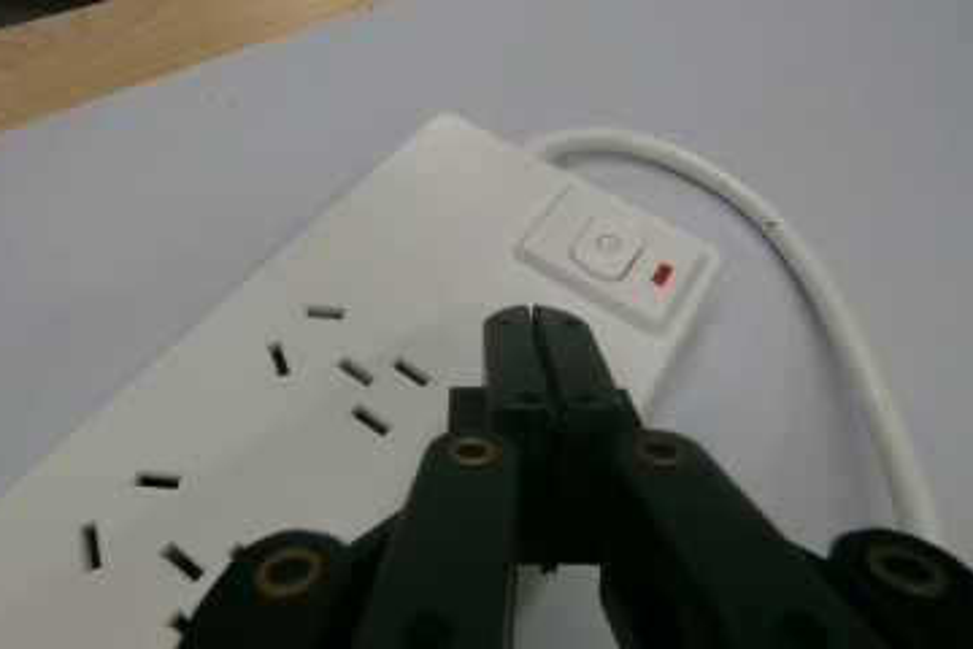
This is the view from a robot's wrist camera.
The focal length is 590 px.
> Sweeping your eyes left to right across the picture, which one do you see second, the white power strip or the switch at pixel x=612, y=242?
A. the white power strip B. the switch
B. the switch
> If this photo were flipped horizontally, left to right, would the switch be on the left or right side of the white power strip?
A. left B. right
A. left
